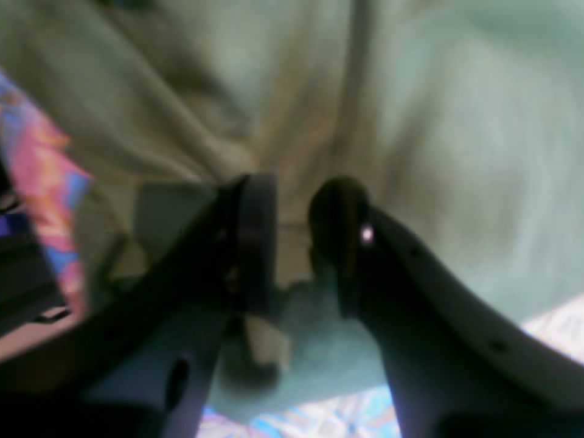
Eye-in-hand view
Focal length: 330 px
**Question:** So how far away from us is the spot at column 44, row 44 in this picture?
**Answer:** 10.8 centimeters

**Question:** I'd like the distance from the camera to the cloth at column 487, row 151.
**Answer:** 12.5 centimeters

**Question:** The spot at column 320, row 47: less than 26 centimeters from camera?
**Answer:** yep

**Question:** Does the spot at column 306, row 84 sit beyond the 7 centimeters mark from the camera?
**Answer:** yep

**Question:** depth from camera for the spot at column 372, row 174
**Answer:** 12.2 centimeters

